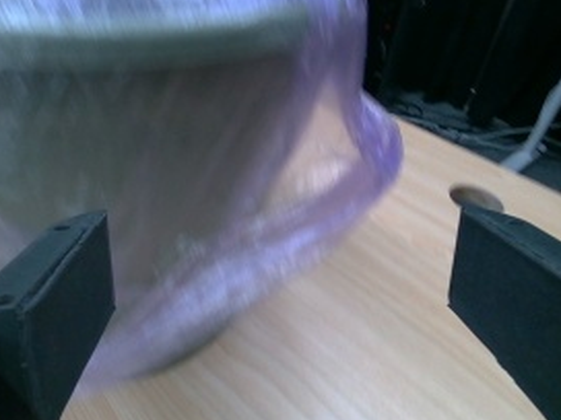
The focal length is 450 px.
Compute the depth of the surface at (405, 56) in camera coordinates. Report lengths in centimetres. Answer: 170
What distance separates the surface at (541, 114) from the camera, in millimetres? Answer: 1780
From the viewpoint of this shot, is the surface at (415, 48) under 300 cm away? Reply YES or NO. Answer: YES
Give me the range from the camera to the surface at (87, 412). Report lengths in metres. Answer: 0.22
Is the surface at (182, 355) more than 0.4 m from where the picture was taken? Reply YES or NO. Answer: NO
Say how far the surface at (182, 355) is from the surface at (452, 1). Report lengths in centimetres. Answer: 205
